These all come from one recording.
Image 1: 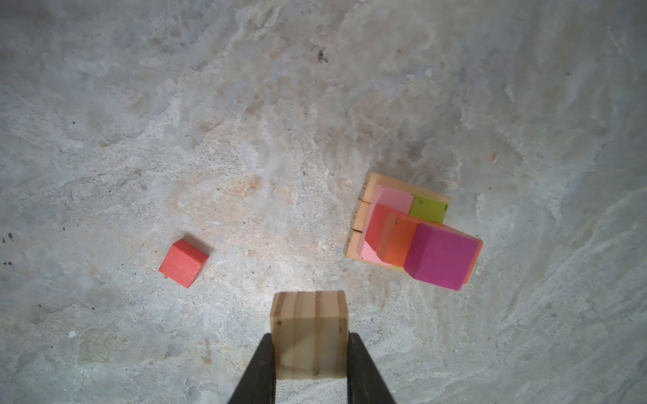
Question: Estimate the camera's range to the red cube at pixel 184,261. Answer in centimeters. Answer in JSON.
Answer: {"result_cm": 20.5}

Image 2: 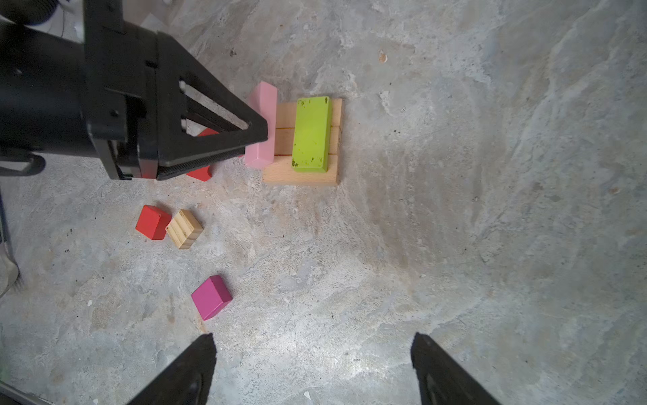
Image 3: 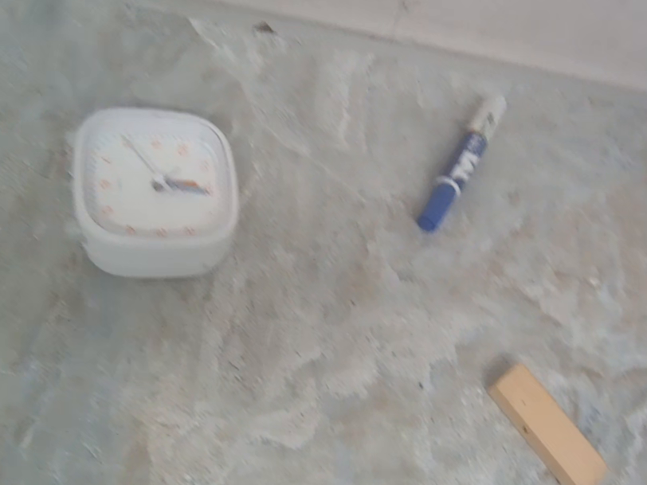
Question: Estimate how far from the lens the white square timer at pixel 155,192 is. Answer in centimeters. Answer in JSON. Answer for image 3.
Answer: {"result_cm": 31.7}

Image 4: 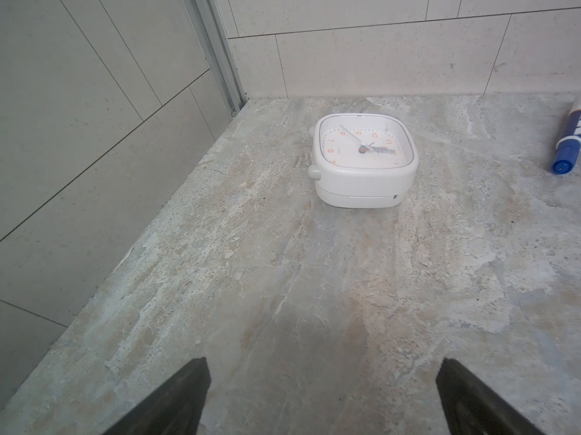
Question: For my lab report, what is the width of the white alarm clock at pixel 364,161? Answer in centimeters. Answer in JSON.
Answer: {"result_cm": 8.6}

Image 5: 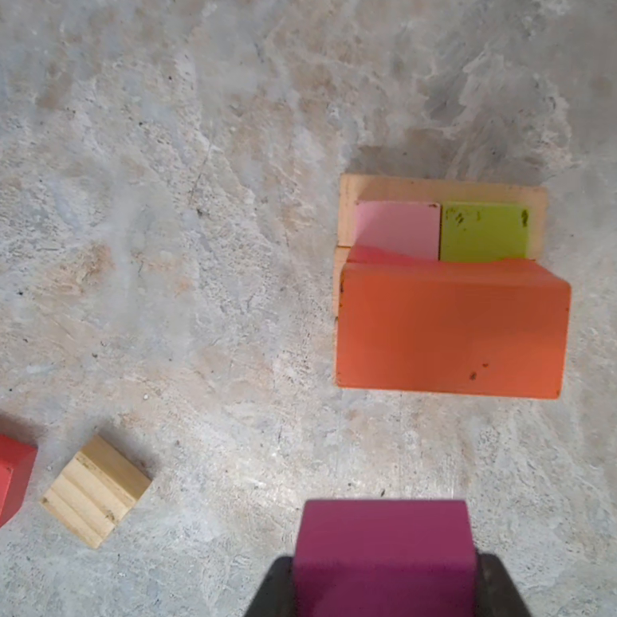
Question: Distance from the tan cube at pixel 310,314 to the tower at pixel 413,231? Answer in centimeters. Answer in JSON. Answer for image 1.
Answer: {"result_cm": 9.0}

